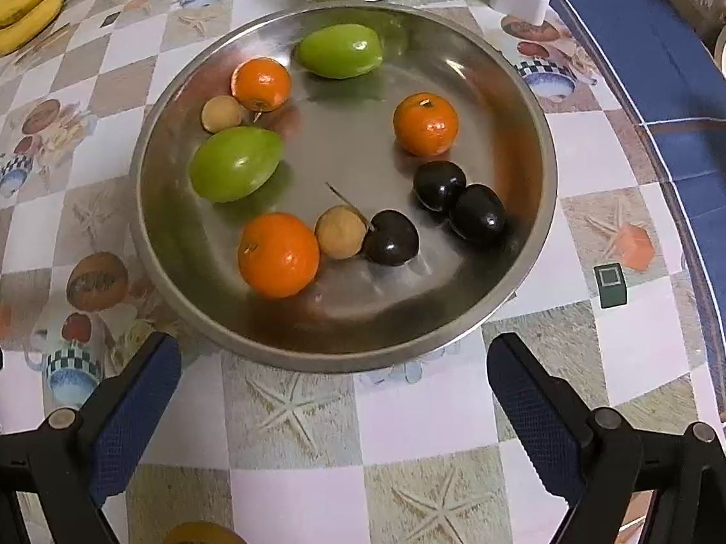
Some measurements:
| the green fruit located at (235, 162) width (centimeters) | 5.4 |
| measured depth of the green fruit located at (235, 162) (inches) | 7.9 |
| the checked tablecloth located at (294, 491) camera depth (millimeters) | 160 |
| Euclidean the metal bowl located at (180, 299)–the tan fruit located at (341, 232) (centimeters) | 8.4 |
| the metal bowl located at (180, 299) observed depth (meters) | 0.172 |
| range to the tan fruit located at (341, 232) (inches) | 7.5 |
